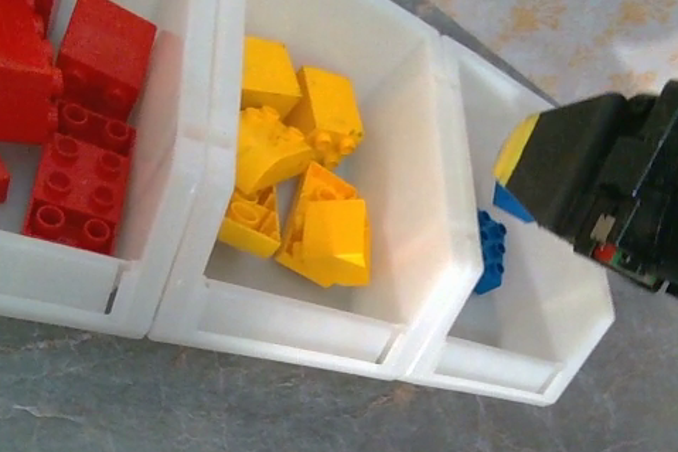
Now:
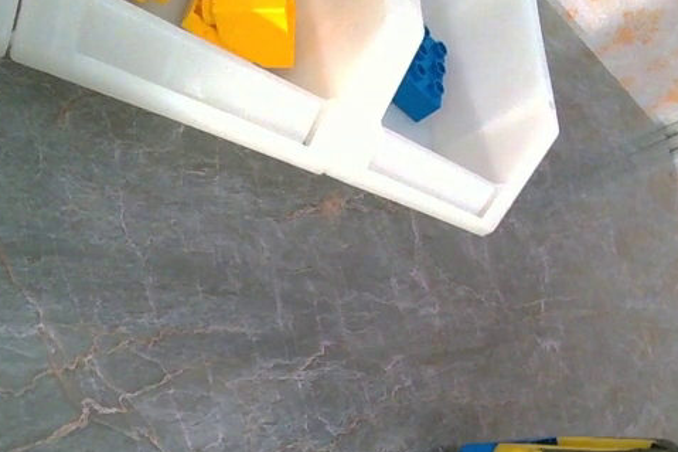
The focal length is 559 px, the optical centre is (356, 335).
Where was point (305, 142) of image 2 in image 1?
[378, 360]
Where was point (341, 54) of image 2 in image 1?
[410, 285]
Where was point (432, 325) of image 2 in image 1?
out of view
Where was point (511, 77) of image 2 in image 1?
[567, 263]
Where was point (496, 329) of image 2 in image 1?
out of view
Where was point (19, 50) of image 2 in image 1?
[154, 333]
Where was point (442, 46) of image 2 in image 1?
[501, 227]
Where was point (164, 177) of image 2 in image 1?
[259, 394]
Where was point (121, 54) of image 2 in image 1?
[230, 324]
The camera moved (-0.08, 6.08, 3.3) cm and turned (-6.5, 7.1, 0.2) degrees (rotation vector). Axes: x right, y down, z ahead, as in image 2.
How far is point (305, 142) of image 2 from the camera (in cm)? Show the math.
Match in image 1: (378, 360)
Lens distortion: small
Without the rotation = (378, 360) rotated by (6.5, -7.1, -0.2) degrees = (308, 296)
Parallax in y = 296 − 142 = 154 px
Pixels from centre = 296 − 335 = -39 px
Depth = (focal length × move down − pixels from centre × move ahead) / parallax = (559 × 6.08 − (-39) × 3.3) / 154 = (3398.72 − (-128.7)) / 154 = 3527.42 / 154 = 22.9 cm
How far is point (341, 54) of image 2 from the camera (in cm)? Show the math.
Match in image 1: (410, 285)
Lens distortion: small
Without the rotation = (410, 285) rotated by (6.5, -7.1, -0.2) degrees = (341, 220)
Parallax in y = 220 − 54 = 166 px
Pixels from centre = 220 − 335 = -115 px
Depth = (focal length × move down − pixels from centre × move ahead) / parallax = (559 × 6.08 − (-115) × 3.3) / 166 = (3398.72 − (-379.5)) / 166 = 3778.22 / 166 = 22.8 cm
